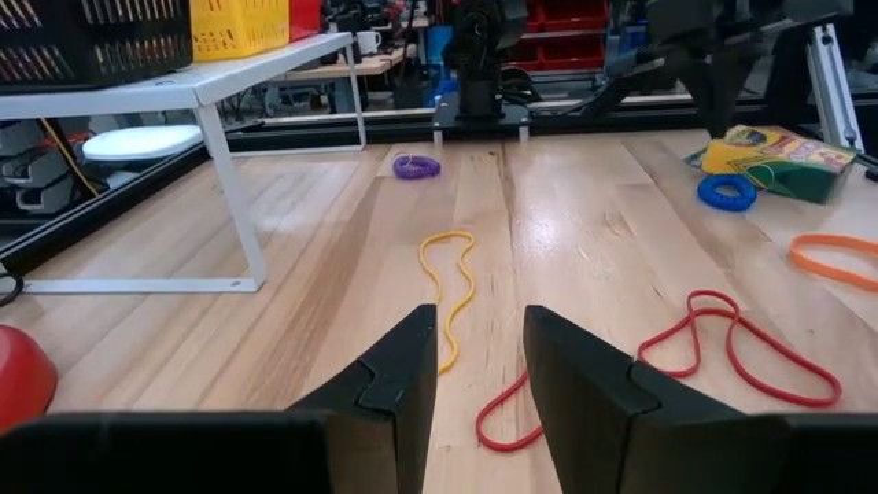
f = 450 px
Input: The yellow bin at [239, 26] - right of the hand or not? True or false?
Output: False.
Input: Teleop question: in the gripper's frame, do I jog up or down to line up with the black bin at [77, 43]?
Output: It's up.
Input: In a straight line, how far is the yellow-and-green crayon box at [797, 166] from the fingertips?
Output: 38.7 cm.
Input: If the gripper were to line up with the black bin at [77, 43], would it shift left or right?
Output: The black bin at [77, 43]? left.
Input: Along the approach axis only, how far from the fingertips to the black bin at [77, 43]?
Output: 15.3 cm or so.
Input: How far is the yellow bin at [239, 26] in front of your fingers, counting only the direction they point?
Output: The yellow bin at [239, 26] is 26.6 cm ahead.
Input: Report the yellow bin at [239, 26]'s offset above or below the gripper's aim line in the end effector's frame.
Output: Shift 10.0 cm up.
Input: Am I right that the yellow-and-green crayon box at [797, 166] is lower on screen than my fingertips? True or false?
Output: False.
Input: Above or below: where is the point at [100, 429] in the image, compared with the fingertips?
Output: The point at [100, 429] appears below the fingertips in the image.
